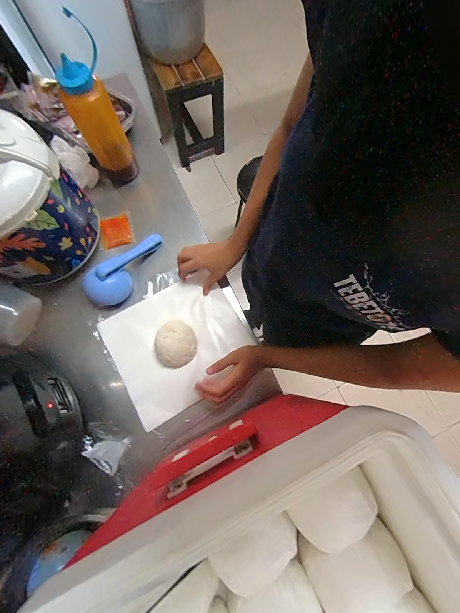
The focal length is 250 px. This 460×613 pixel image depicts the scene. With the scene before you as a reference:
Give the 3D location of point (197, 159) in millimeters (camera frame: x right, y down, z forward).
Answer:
(-195, -896, 1519)

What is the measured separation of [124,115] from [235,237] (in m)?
0.452

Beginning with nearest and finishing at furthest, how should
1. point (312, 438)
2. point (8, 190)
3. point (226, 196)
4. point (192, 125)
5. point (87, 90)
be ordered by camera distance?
1. point (312, 438)
2. point (8, 190)
3. point (87, 90)
4. point (192, 125)
5. point (226, 196)

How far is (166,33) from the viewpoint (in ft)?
4.192

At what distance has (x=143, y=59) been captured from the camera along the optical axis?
131.9cm

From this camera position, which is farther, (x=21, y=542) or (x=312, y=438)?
(x=21, y=542)

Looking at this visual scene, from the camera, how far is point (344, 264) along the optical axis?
1.385 feet

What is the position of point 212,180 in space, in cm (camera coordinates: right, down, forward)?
(-11.5, -83.0, 164.1)

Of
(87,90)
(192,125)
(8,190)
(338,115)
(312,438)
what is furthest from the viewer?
(192,125)

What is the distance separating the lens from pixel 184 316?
553 millimetres

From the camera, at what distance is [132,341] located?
543mm

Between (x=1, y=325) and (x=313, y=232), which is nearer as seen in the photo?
(x=313, y=232)

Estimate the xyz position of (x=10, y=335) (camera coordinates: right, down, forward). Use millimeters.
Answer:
(-430, 56, 491)

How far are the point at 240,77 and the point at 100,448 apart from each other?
192.3 cm

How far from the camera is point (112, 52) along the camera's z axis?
1164 mm

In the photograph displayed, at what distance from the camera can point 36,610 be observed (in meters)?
0.152

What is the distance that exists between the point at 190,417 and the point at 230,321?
8.28 inches

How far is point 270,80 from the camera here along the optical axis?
1.543m

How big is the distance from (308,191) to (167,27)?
1.559 m

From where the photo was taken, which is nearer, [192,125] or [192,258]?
[192,258]

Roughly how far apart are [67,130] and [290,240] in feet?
1.997

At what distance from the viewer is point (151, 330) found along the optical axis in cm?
55.0

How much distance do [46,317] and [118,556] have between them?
0.511m
